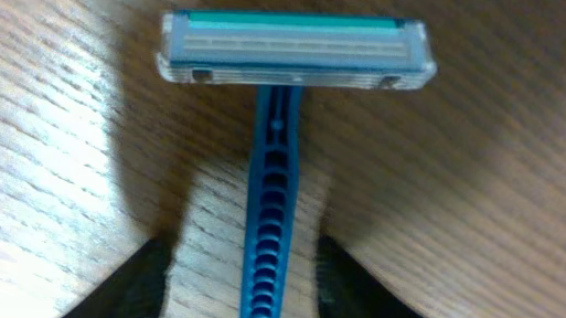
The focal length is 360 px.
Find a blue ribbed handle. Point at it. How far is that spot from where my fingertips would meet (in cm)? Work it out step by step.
Where the fingertips would meet: pixel (228, 254), depth: about 9.5 cm
Blue ribbed handle: pixel (275, 155), depth: about 7.8 cm
Ahead = object depth - fingertip depth = 7.8 - 9.5 = -1.7 cm
Right of the fingertips: about 1.0 cm
Down from the fingertips: about -2.8 cm
Distance = sqrt(ahead^2 + right^2 + down^2) = sqrt((-1.7)^2 + 1.0^2 + (-2.8)^2) = 3.4 cm
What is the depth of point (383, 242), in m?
0.096
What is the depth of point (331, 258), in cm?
7.8
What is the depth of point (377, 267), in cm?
10.0
